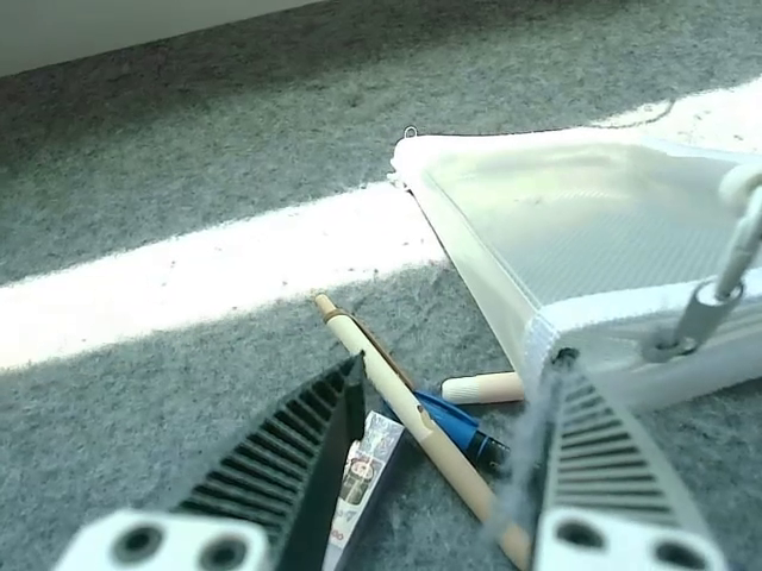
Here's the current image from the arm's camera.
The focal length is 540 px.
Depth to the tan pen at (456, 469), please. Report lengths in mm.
about 207mm
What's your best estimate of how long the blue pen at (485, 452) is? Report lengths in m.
about 0.049m
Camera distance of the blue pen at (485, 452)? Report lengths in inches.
about 8.5in
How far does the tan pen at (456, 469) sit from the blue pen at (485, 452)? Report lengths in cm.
about 1.6cm
